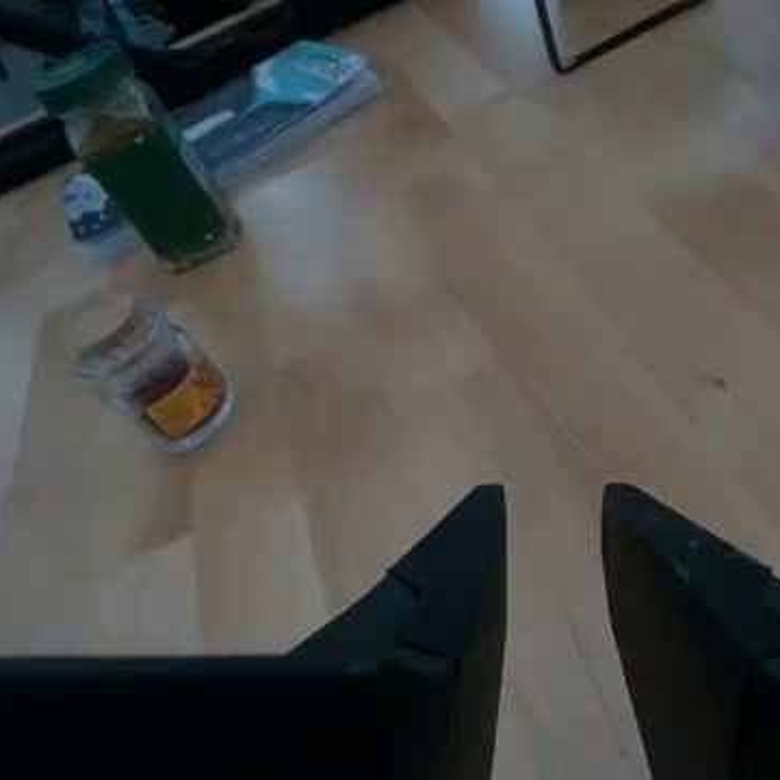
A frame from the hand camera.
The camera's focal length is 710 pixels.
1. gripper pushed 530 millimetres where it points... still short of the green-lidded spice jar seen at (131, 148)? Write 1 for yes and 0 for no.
0
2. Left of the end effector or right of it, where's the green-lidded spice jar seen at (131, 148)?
left
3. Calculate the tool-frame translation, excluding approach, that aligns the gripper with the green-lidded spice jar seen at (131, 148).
left 183 millimetres, up 48 millimetres
